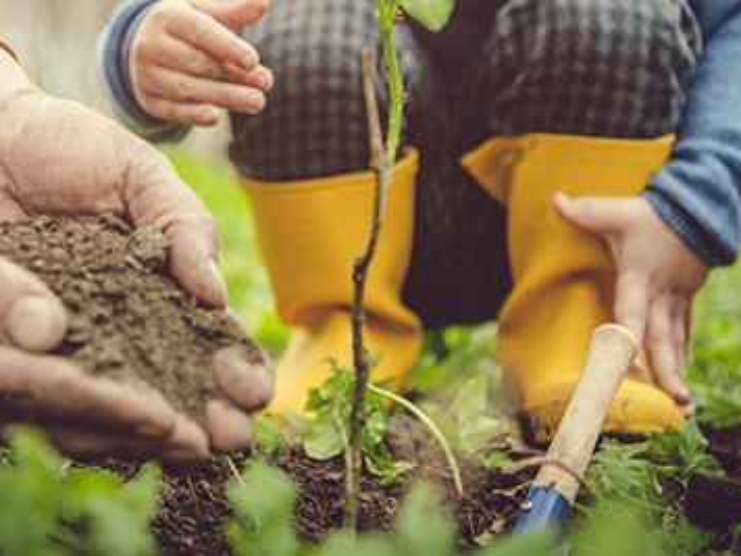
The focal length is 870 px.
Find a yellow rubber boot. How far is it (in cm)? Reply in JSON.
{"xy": [565, 273], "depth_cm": 65.5}
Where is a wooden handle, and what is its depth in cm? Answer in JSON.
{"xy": [588, 409], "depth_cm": 43.5}
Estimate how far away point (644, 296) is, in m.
0.608
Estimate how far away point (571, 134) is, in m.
0.653
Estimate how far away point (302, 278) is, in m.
0.716
